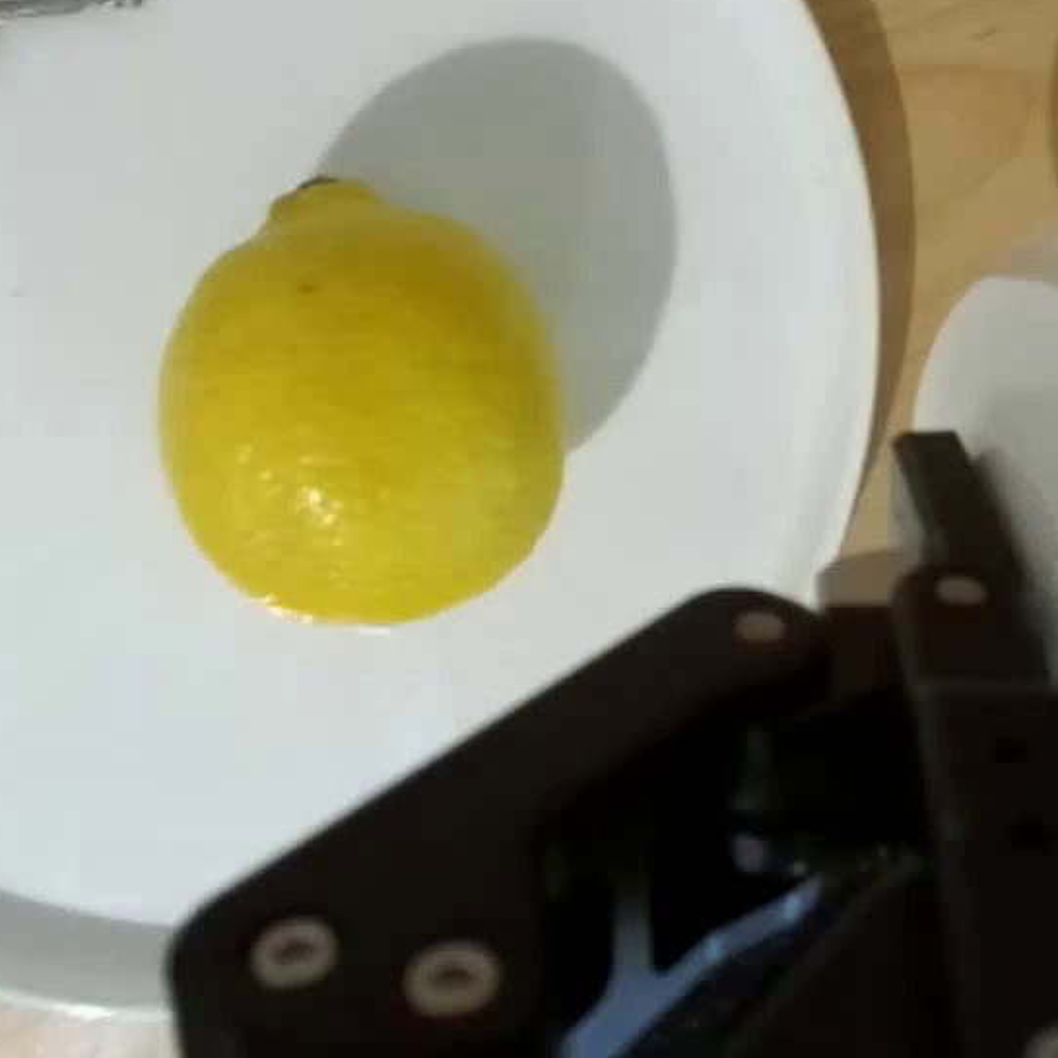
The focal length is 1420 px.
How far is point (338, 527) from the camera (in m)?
0.222
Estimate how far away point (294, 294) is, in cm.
22.1
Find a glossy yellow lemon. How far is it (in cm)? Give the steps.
Position in the image: (365, 410)
Opposite edges: (286, 612), (444, 219)
Size in the image = sqrt((444 - 286)^2 + (612 - 219)^2) = 424 px
True size: about 6.9 cm
Distance from the camera = focal length * true size / size in the image = 1420 * 6.9 / 424 = 23.1 cm
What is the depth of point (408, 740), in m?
0.289
